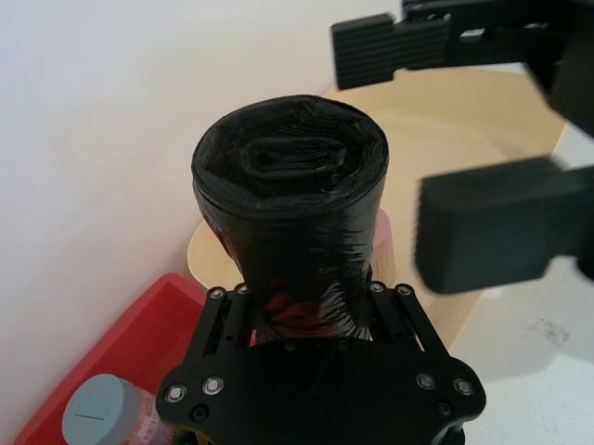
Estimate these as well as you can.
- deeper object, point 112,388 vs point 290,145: point 112,388
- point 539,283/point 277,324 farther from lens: point 539,283
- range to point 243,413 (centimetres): 9.2
